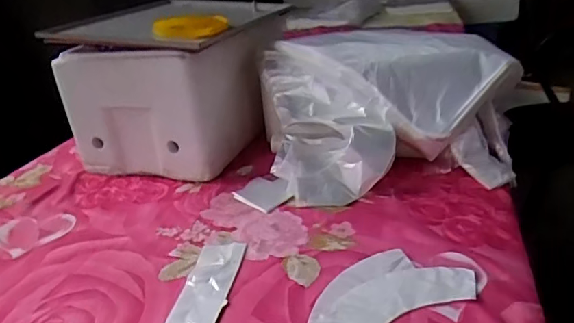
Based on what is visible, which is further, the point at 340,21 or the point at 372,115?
the point at 340,21

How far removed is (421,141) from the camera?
81.3 cm

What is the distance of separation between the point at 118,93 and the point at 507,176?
2.115 feet

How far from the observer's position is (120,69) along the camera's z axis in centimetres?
77.1

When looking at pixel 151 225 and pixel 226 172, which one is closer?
pixel 151 225

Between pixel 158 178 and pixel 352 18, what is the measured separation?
1.93m

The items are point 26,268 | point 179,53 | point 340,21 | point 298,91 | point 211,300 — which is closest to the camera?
point 211,300

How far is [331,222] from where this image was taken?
28.01 inches

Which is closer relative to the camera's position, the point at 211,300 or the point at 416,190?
the point at 211,300

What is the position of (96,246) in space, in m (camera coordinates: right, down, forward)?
(-0.275, 0.122, 0.712)

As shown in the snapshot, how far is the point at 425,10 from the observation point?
93.37 inches

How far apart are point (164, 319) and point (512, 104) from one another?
1.51 meters

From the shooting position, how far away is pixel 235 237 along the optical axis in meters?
0.70

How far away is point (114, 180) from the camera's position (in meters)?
0.89

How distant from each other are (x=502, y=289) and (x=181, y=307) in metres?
0.37

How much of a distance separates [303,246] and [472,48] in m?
0.48

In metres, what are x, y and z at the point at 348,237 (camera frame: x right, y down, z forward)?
(0.085, 0.104, 0.679)

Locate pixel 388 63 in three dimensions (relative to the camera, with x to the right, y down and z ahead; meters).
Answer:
(0.169, -0.163, 0.825)

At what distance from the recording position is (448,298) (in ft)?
1.82

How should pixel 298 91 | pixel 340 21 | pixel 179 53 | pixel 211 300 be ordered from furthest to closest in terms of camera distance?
pixel 340 21 → pixel 298 91 → pixel 179 53 → pixel 211 300

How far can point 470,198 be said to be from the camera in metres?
0.75

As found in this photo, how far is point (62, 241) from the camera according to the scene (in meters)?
0.73

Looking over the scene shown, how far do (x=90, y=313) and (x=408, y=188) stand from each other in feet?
1.61
